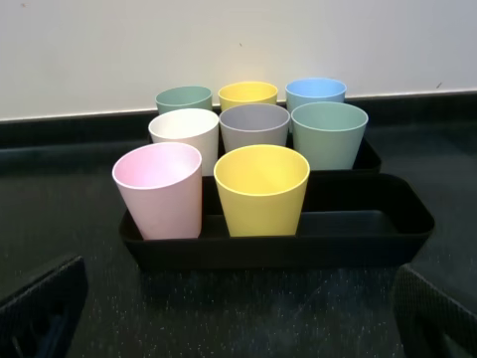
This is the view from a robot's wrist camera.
For the pink cup, the width is 0.067 metres.
The z-distance from the camera to the pink cup is 0.242 metres.
